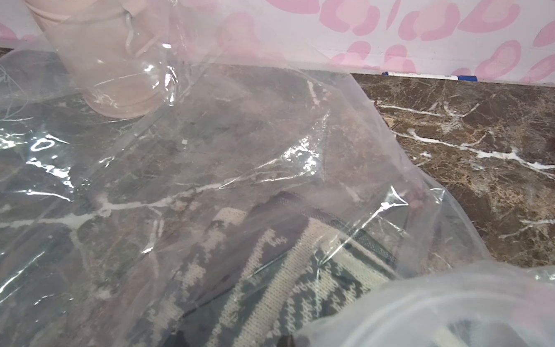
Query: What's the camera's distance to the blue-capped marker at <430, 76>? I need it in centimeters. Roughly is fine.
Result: 40 cm.
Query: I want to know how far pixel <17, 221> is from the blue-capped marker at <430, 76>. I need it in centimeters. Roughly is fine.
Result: 49 cm.
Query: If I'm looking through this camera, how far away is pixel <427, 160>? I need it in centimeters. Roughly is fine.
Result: 31 cm.
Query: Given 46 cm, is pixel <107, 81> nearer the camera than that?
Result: Yes.
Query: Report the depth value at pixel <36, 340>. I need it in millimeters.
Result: 204 mm.
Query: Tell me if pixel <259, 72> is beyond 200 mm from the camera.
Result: Yes.
